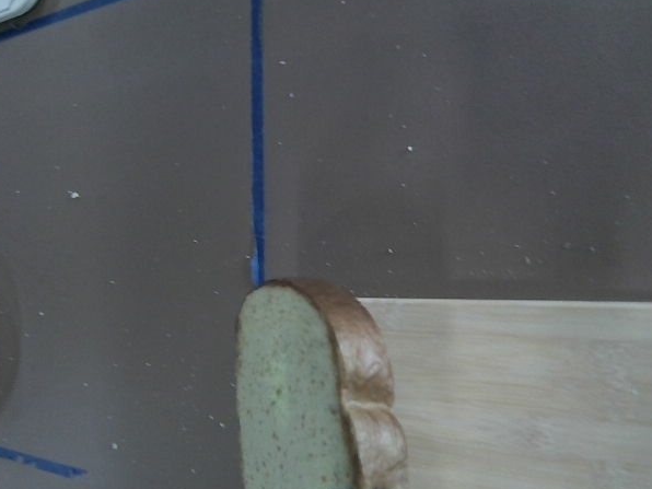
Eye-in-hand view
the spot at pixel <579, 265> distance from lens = 26.3 cm
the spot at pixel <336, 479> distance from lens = 15.6 cm
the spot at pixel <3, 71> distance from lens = 47.9 cm
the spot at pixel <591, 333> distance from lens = 24.8 cm
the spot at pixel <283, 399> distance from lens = 17.9 cm
